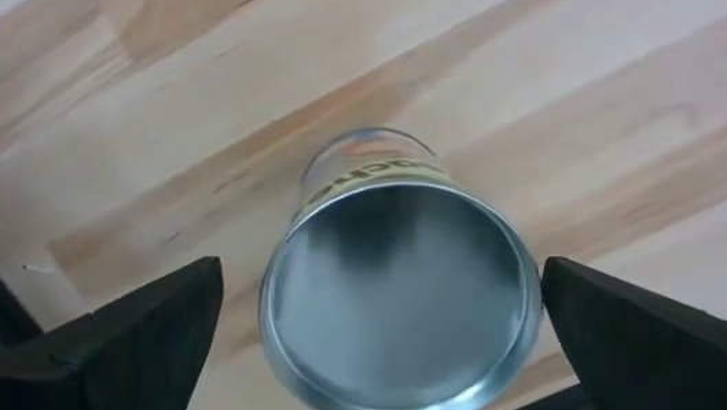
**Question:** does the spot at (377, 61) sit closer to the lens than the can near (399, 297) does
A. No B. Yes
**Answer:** A.

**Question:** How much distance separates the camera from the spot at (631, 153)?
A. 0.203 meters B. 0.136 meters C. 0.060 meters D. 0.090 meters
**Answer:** A.

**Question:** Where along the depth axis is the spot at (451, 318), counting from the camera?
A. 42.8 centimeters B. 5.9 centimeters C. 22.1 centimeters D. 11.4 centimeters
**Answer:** D.

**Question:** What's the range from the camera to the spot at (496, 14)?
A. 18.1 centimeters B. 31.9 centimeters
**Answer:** A.

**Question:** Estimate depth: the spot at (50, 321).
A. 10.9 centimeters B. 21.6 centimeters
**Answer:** B.

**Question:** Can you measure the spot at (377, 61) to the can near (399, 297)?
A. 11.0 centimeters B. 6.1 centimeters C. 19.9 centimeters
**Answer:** A.

